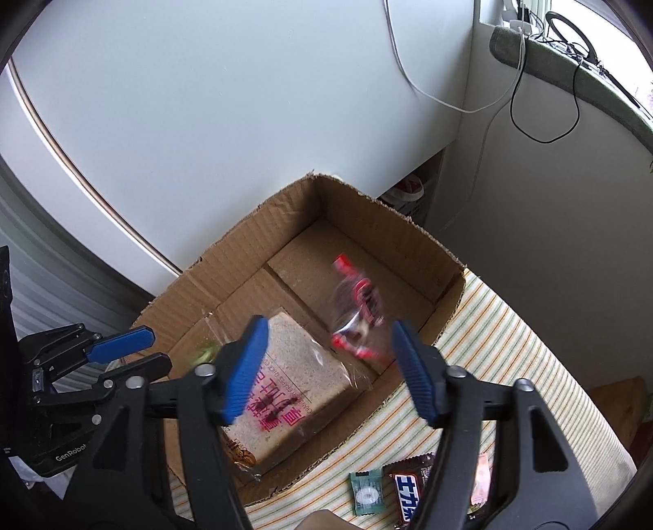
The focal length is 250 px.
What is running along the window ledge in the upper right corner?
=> Some cables are lying on the ledge by the window.
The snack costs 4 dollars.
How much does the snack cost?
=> The snack costs 4 dollars.
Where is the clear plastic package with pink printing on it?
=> It is inside the open cardboard box.
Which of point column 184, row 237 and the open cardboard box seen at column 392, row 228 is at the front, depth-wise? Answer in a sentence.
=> It looks like the open cardboard box seen at column 392, row 228 is nearer.
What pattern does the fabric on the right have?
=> Striped
